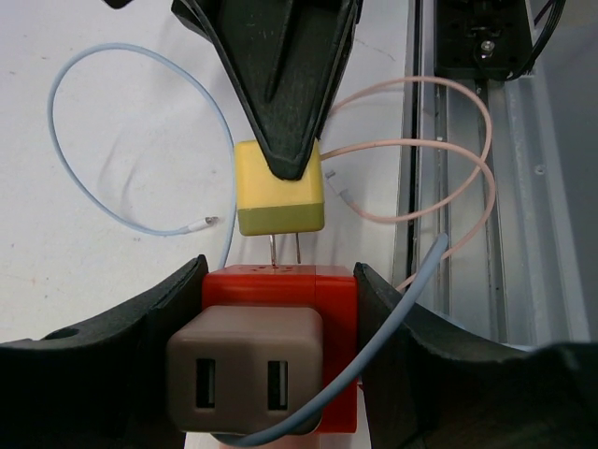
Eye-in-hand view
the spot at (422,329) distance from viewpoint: 0.08 m
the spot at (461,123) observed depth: 0.27 m
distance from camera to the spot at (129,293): 0.25 m
